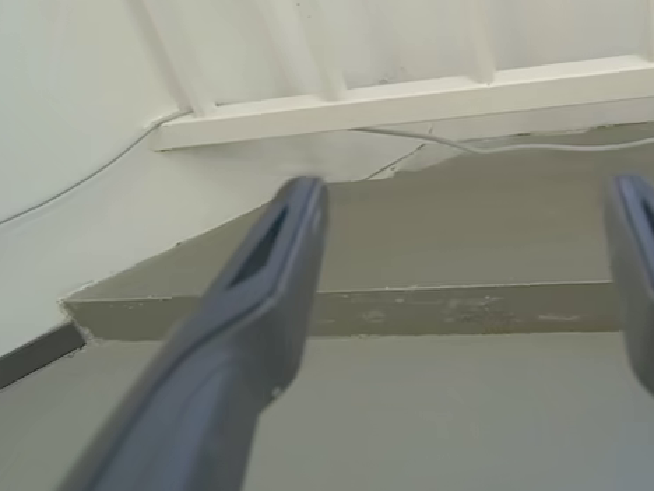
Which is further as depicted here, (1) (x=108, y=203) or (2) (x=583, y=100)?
(1) (x=108, y=203)

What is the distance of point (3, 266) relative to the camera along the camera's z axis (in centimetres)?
96.0

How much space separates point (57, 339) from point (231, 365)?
102.3cm

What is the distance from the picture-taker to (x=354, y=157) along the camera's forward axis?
1085mm

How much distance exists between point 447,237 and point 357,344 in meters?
0.171

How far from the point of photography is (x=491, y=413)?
2.347 feet

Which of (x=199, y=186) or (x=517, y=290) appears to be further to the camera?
(x=199, y=186)

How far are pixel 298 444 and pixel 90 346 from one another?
40.9 cm

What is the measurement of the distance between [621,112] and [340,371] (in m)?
0.515

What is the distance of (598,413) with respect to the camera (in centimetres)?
66.8

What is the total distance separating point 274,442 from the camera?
2.591 ft

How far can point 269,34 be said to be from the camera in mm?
950

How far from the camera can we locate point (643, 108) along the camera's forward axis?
882 mm

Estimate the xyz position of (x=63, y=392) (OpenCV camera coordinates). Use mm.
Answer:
(-333, 185, 980)

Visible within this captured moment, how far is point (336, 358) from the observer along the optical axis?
855mm

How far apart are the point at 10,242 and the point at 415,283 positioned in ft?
1.723

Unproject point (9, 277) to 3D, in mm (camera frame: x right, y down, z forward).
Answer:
(-405, 37, 970)

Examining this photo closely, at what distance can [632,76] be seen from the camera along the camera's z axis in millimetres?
672

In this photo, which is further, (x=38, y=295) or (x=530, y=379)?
(x=38, y=295)

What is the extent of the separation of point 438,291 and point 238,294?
0.709 m

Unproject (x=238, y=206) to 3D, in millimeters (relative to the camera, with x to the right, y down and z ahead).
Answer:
(-128, -59, 1054)
